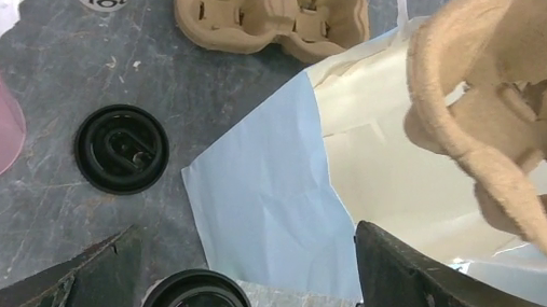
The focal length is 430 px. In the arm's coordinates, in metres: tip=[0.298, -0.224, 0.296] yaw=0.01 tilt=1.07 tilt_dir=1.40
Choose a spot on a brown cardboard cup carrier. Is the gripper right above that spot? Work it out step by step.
Brown cardboard cup carrier: pixel (513, 38)
Going straight down, the gripper lands at: (156, 240)
Offset right in the image ≈ 0.094 m
Offset up in the image ≈ 0.072 m
Image right, in the arm's axes = (cos(yaw), sin(yaw)) = (cos(0.01), sin(0.01)) = (1.000, 0.010)
Image up, in the arm's axes = (-sin(yaw), cos(yaw)) = (-0.010, 1.000)
Move = offset right × image right + offset up × image up = 0.094 × (1.000, 0.010) + 0.072 × (-0.010, 1.000) = (0.093, 0.073) m
New position = tip + move = (0.298, -0.224) + (0.093, 0.073) = (0.391, -0.151) m
Distance to move = √(0.093² + 0.073²) = 0.118 m
Lined up (within 0.02 m)? 0.118 ≥ 0.02, so no
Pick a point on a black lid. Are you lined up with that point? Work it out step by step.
Black lid: pixel (122, 143)
Going straight down, the gripper lands at: (156, 240)
Offset right in the image ≈ -0.037 m
Offset up in the image ≈ 0.091 m
Image right, in the arm's axes = (cos(yaw), sin(yaw)) = (cos(0.01), sin(0.01)) = (1.000, 0.010)
Image up, in the arm's axes = (-sin(yaw), cos(yaw)) = (-0.010, 1.000)
Move = offset right × image right + offset up × image up = -0.037 × (1.000, 0.010) + 0.091 × (-0.010, 1.000) = (-0.038, 0.091) m
New position = tip + move = (0.298, -0.224) + (-0.038, 0.091) = (0.260, -0.133) m
Distance to move = √((-0.038)² + 0.091²) = 0.099 m
Lined up (within 0.02 m)? 0.099 ≥ 0.02, so no
